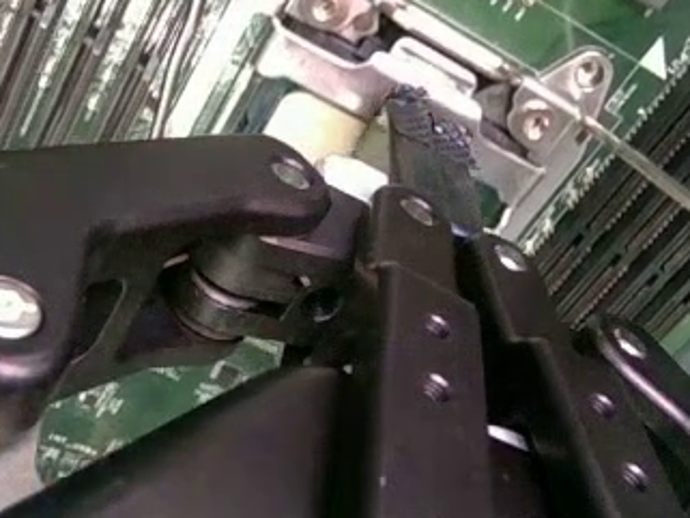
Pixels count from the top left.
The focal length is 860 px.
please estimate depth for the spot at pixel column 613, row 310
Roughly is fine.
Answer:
That's 19 centimetres.
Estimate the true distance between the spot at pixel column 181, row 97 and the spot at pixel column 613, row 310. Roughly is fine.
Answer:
Roughly 10 centimetres in a straight line.
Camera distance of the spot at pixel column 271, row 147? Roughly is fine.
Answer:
12 centimetres from the camera.
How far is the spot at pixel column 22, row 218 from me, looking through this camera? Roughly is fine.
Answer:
Close to 8 centimetres.
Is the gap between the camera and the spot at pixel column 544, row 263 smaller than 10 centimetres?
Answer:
no
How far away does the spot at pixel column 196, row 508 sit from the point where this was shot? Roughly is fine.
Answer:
Roughly 7 centimetres from the viewpoint.
